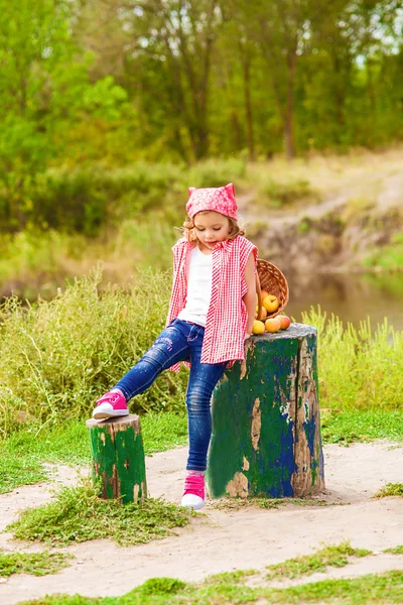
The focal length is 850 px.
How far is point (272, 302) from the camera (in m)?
5.406
